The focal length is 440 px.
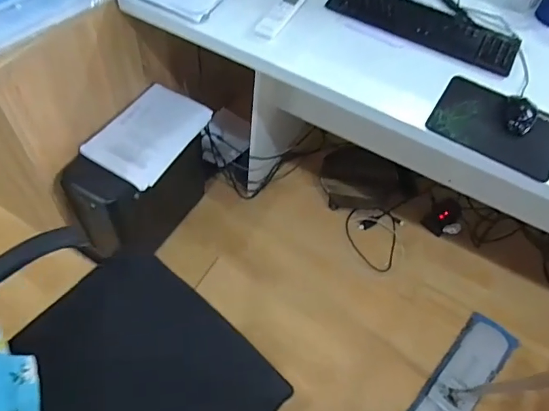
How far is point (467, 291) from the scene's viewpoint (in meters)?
1.528

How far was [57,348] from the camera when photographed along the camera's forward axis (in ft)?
2.721

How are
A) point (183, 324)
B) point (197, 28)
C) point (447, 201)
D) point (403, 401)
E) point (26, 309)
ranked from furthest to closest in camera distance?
point (447, 201) > point (403, 401) > point (26, 309) > point (197, 28) > point (183, 324)

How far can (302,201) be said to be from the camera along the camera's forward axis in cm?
160.8

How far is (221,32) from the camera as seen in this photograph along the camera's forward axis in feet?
3.170

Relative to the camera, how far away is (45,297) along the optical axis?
1.176 m

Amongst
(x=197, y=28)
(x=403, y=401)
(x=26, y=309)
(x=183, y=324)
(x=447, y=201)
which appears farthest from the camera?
(x=447, y=201)

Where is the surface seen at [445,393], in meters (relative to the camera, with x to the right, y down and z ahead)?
(0.482, 0.532, 1.256)

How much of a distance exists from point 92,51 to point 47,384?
741mm

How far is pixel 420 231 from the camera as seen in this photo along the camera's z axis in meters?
1.535

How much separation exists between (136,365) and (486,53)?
0.958 metres

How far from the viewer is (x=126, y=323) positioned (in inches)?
32.34

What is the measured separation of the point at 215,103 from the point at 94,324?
119.3cm

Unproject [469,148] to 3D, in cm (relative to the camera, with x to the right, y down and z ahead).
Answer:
(37.9, -11.1, 87.4)

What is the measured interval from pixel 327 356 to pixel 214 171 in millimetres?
749

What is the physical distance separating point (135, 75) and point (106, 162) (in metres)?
0.261

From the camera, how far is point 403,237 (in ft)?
5.067

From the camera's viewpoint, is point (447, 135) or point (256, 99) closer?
point (447, 135)

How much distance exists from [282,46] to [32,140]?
61.2 centimetres

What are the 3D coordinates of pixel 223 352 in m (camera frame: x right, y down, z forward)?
(-0.098, 0.284, 0.856)

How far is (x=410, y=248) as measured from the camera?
1.524m

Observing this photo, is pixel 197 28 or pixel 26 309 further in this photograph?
pixel 26 309
